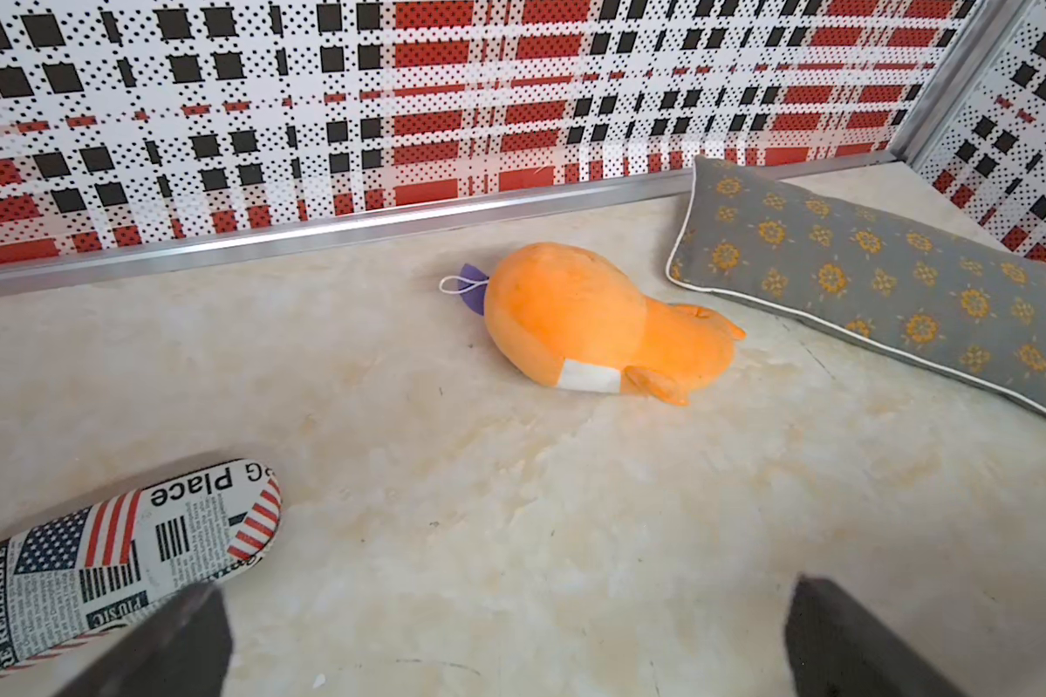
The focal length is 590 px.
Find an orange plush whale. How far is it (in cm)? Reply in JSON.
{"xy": [574, 322], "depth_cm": 40.2}
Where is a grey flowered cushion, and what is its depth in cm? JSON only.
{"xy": [899, 286], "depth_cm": 52.0}
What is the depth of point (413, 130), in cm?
56.7
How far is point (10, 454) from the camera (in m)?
0.37
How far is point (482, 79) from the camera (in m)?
0.56
